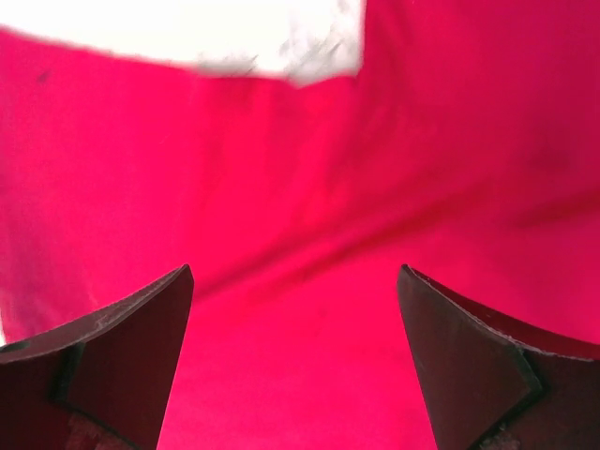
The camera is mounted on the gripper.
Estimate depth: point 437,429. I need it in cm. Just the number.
11.0
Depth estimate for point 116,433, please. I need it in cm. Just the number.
8.9
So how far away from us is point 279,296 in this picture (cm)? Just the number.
24.2
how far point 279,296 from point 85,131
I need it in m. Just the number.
0.206
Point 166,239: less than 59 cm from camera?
yes
